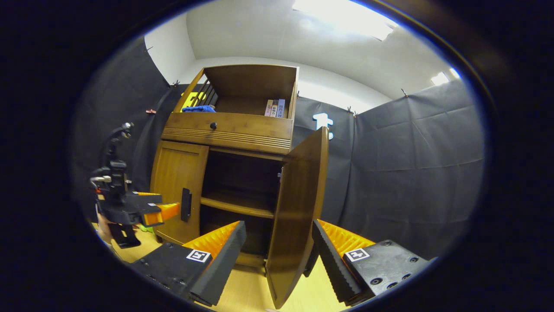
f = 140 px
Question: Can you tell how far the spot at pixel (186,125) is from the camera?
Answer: 477mm or so.

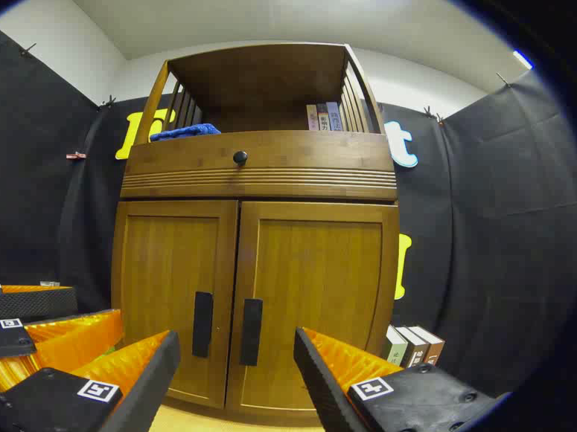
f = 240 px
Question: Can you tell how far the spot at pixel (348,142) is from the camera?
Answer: 439mm or so.

